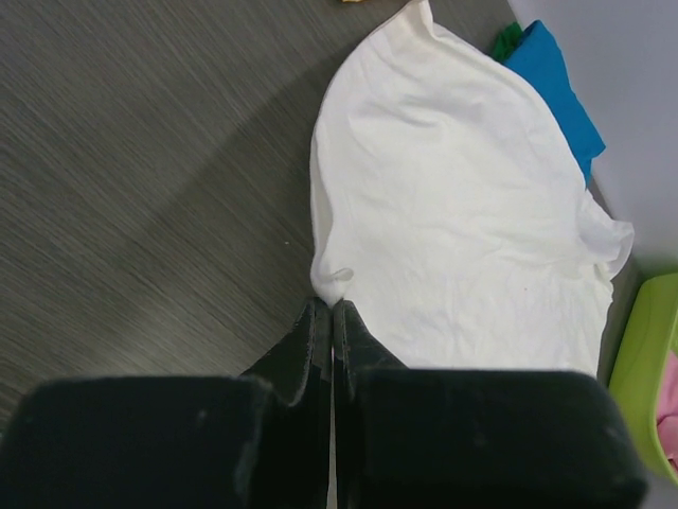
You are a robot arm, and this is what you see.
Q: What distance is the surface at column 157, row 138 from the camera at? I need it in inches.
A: I'd estimate 11.9 inches.
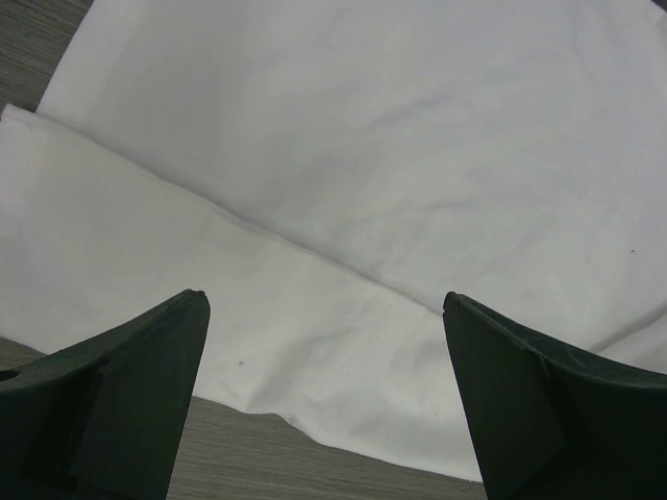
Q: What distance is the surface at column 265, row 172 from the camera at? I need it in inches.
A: I'd estimate 9.4 inches.
